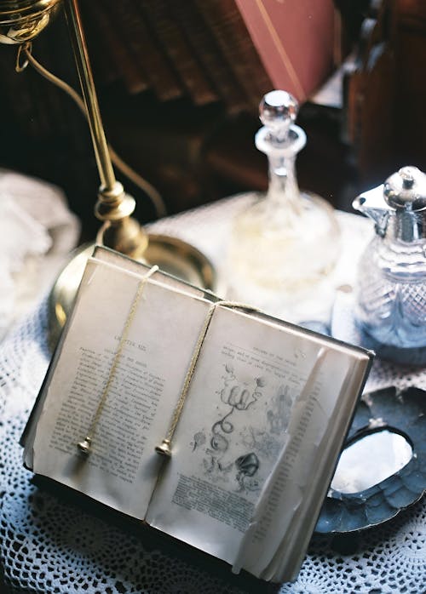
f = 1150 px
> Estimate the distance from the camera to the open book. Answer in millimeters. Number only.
940
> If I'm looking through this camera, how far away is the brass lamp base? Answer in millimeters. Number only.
1173
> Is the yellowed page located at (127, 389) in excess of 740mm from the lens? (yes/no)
yes
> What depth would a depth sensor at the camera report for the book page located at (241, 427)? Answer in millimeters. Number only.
929
